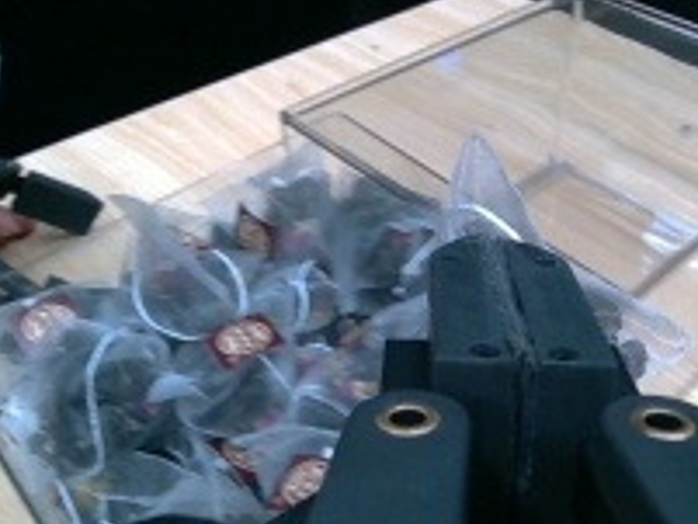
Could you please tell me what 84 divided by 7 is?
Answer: It is 12.
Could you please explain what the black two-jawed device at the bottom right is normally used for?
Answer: It is normally used for gripping and picking up objects.
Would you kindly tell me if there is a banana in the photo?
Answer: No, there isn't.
How far away does the point at column 255, row 244 sit from the point where this was shot? In millimetres, please.
Answer: 269 mm
what depth is the tea bags seen at column 217, row 338 at
In millimetres, please.
Answer: 230 mm
Give me the direct distance from the point at column 408, row 91 to the tea bags seen at column 217, row 338. In millimetres, please.
Answer: 157 mm
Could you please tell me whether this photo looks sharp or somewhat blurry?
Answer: It looks somewhat blurry, with soft edges and little fine detail.
